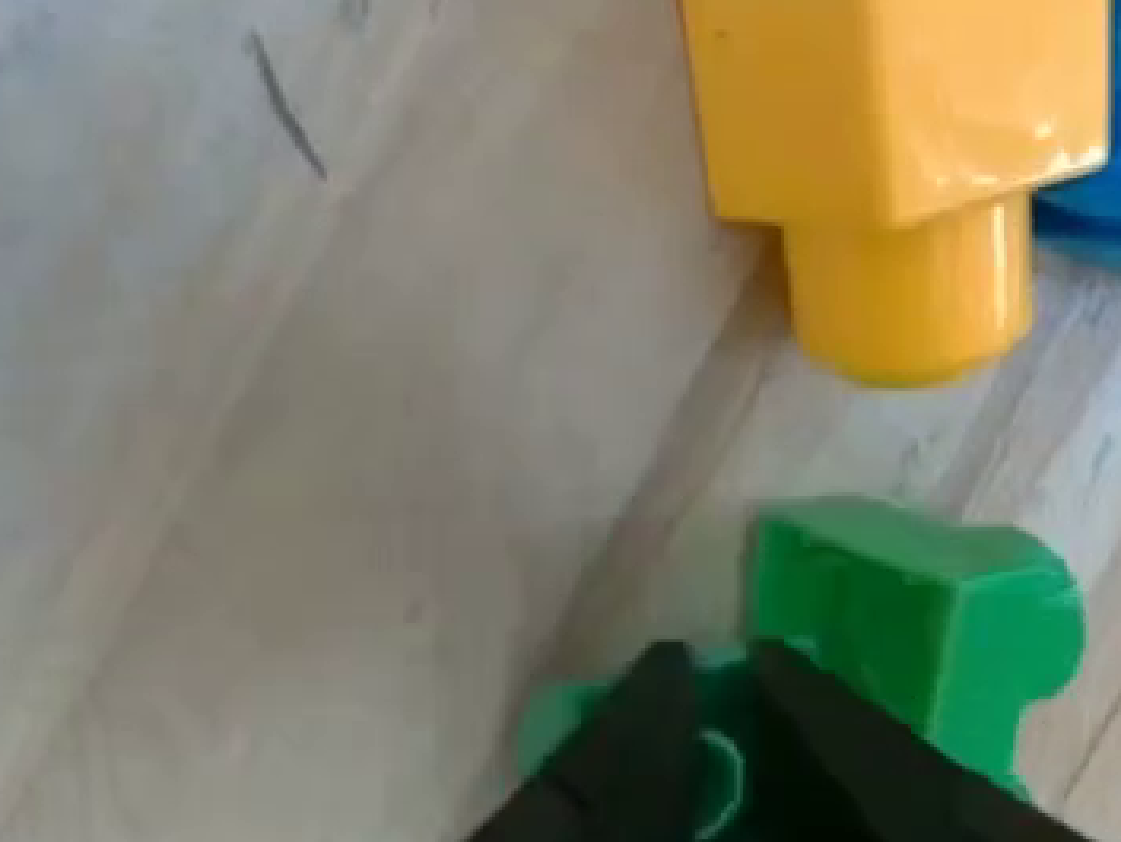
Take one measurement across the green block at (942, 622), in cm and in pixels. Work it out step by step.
True span: about 4.1 cm
Edges: (759, 531), (1066, 684)
Span in the image = sqrt((1066 - 759)^2 + (684 - 531)^2) = 343 px
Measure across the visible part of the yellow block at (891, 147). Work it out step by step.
True span: about 4.1 cm
Edges: (706, 147), (1103, 147)
Span in the image = 1103 - 706 = 397 px
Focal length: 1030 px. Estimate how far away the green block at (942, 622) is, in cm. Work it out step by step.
Depth = focal length * true span / span in the image = 1030 * 4.1 / 343 = 12.3 cm
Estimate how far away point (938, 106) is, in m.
0.093
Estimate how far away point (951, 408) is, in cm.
14.9
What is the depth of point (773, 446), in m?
0.134
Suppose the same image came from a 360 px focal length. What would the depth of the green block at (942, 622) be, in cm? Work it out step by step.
Depth = focal length * true span / span in the image = 360 * 4.1 / 343 = 4.3 cm
